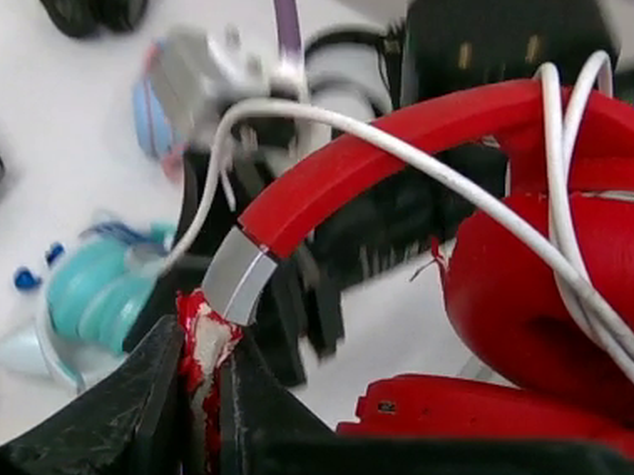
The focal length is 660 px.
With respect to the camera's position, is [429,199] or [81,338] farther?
[81,338]

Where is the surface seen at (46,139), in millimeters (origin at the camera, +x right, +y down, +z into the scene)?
(-273, -99, 637)

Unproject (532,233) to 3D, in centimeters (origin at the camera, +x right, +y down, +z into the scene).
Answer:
(3.9, -0.1, 12.7)

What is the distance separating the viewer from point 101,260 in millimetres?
489

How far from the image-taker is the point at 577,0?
23.9cm

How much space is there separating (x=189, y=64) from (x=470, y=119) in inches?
4.96

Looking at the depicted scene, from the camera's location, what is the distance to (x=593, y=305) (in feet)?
0.414

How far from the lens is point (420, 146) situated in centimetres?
12.0

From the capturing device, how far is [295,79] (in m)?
0.241

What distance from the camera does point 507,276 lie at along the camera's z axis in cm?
14.0

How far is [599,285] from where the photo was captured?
0.421ft

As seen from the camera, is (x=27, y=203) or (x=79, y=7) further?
(x=79, y=7)

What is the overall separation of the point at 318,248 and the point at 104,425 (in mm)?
188

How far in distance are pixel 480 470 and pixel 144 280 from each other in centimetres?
47.3

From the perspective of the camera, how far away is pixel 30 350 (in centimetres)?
46.0

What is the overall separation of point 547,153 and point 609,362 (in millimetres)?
47

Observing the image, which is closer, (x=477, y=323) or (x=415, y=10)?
(x=477, y=323)

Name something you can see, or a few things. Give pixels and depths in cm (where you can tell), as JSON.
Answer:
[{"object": "thin white cable", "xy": [576, 275]}, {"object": "red earcups", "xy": [608, 283], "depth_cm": 12.8}]
